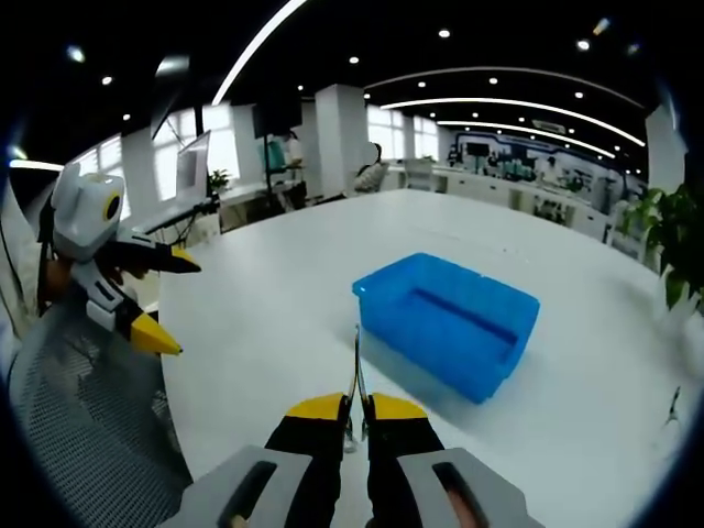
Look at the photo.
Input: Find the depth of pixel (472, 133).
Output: I'd say 4361 mm.
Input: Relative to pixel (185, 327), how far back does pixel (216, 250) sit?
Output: Roughly 254 mm farther from the camera.
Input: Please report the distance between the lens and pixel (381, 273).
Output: About 251 mm from the camera.
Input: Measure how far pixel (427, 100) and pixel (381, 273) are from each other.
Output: Roughly 5678 mm.
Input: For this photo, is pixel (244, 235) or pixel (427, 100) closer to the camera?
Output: Pixel (244, 235) is closer to the camera.
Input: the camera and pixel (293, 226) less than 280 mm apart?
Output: no
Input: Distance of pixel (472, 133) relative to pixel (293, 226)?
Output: Roughly 6024 mm in a straight line.
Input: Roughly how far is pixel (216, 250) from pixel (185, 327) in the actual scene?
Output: They're about 314 mm apart.
